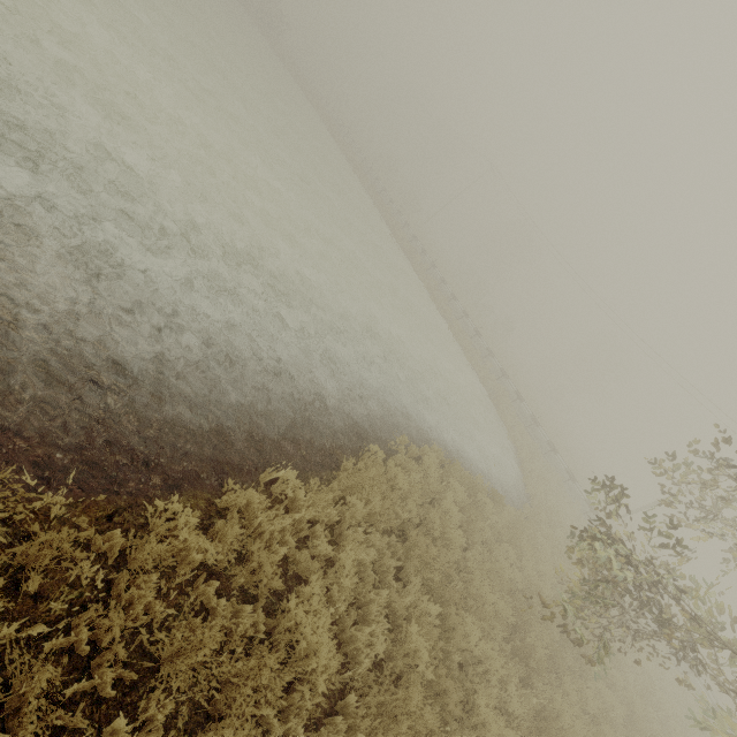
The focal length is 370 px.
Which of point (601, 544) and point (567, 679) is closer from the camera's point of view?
point (601, 544)

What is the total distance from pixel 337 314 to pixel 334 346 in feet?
6.50

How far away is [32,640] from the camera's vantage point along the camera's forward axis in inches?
108

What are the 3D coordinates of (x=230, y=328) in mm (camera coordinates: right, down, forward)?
(-2579, -745, 6906)

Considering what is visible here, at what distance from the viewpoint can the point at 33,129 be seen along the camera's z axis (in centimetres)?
612

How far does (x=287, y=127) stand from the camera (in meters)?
24.6

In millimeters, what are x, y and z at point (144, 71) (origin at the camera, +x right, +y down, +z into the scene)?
(-7099, -9398, 11680)

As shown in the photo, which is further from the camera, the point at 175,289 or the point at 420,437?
the point at 420,437

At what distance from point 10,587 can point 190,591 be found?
141 centimetres

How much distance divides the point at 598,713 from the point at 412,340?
43.6ft

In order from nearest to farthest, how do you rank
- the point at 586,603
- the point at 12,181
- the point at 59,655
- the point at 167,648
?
1. the point at 59,655
2. the point at 167,648
3. the point at 12,181
4. the point at 586,603

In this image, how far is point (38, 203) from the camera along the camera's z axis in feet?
17.2

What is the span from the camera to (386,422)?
9609 mm

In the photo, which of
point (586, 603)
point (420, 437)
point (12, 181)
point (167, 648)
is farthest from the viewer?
point (420, 437)

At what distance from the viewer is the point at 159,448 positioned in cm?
439

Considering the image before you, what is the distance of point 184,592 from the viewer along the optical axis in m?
3.70

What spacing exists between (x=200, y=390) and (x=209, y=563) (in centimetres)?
249

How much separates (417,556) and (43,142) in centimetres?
942

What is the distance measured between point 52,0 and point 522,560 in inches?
798

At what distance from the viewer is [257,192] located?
42.3 ft

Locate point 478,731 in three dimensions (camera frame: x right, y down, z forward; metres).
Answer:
(1.56, 5.14, 5.21)

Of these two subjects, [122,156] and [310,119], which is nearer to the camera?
[122,156]
